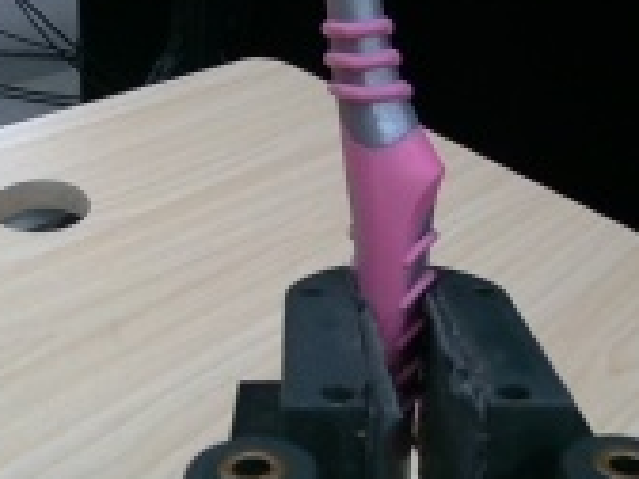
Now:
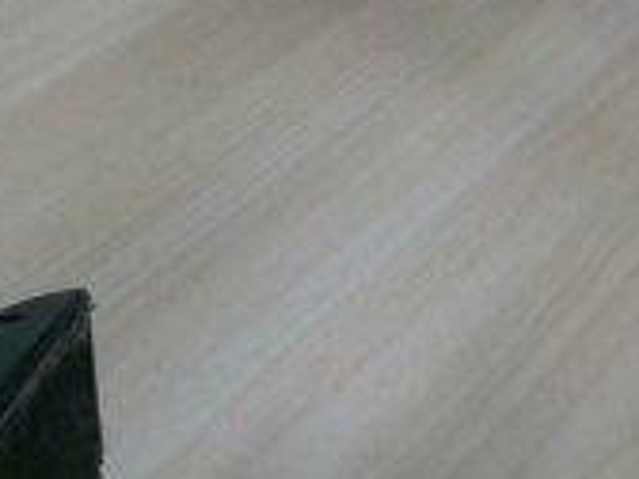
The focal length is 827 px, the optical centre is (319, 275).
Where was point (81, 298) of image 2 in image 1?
on the gripper
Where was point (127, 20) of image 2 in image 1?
out of view
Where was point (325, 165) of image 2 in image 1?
out of view
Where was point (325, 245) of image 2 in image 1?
out of view
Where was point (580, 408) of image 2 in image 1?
out of view
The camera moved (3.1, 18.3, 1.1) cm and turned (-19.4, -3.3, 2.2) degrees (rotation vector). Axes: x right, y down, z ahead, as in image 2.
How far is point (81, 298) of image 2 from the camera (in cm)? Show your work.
In image 1: it moves with the camera, so can't triangulate
Estimated depth ≈ 9.3 cm
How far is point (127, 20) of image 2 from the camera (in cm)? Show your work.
In image 1: out of view, so can't triangulate
Estimated depth ≈ 18.6 cm
